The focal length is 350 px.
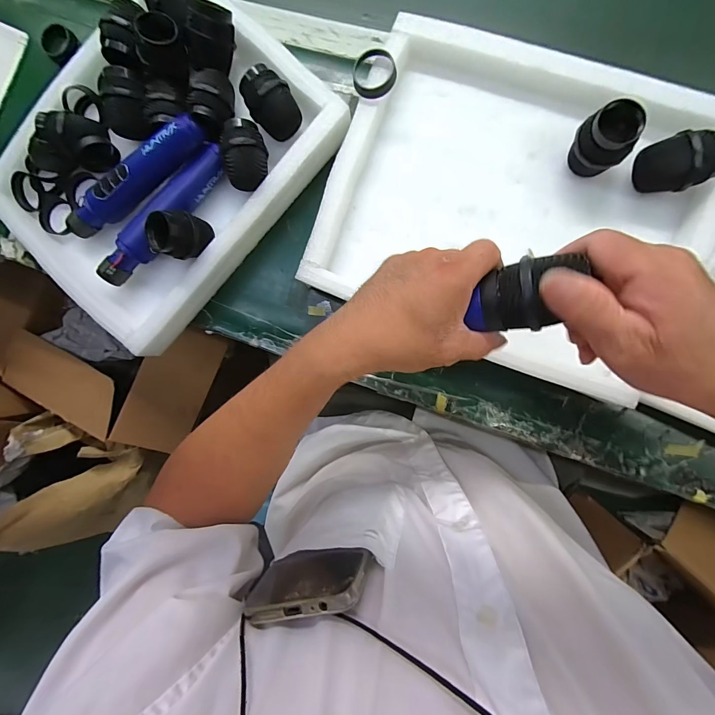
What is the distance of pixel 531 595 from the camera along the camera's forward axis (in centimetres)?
23.4

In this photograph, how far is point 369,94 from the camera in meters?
0.354

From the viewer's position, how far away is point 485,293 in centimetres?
23.1

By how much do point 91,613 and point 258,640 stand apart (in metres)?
0.099

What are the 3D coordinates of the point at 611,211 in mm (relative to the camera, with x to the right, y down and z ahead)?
(257, -148, 352)

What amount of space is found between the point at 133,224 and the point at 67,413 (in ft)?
1.642

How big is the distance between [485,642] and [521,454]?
0.289 m

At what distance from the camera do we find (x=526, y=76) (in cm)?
34.8

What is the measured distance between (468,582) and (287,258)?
359mm

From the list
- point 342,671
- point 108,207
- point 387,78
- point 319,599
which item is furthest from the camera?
point 108,207

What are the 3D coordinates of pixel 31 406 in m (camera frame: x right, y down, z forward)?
(-0.736, 0.111, 0.782)

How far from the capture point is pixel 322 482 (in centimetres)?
42.1

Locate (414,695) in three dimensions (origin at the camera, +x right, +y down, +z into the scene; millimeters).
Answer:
(27, 163, 167)

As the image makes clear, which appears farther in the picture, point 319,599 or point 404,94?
point 404,94

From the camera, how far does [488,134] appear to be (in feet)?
1.189

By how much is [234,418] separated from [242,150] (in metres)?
0.279

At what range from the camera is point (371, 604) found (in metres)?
0.215

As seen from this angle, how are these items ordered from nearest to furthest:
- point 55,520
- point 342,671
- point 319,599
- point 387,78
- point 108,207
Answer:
point 342,671, point 319,599, point 387,78, point 108,207, point 55,520

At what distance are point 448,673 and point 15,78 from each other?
800 millimetres

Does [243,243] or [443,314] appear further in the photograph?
[243,243]

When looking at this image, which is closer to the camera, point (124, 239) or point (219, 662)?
point (219, 662)

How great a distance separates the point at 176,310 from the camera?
384 mm

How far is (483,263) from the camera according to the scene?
0.737 feet
